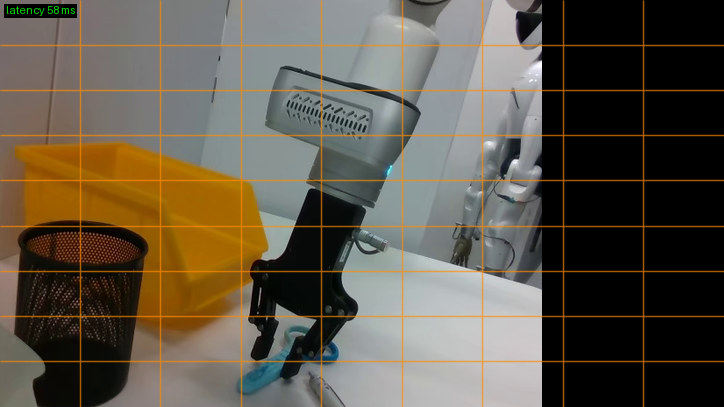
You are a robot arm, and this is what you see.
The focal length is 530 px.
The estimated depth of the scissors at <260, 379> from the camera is 41.9 centimetres.
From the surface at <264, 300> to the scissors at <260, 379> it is 6.1 centimetres.
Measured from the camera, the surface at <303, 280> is 40.7 centimetres away.
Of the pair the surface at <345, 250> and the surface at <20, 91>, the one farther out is the surface at <20, 91>.
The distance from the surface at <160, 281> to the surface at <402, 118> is 23.8 centimetres.
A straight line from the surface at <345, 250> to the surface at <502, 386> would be 23.0 centimetres long.
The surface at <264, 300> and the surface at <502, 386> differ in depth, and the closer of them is the surface at <264, 300>.
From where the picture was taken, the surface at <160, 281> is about 45.3 centimetres away.
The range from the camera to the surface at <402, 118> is 36.0 centimetres.
